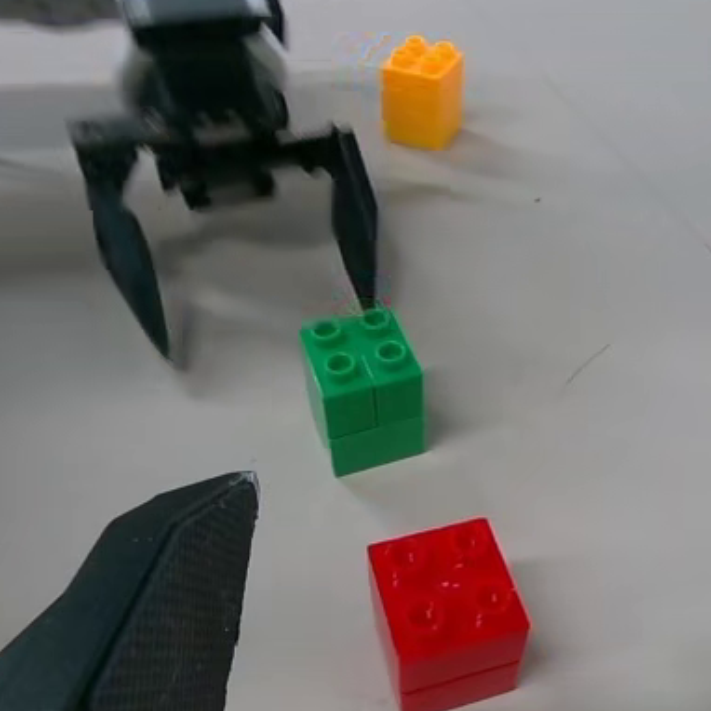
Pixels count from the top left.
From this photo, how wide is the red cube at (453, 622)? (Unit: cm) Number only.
3
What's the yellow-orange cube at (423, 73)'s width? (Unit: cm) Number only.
4
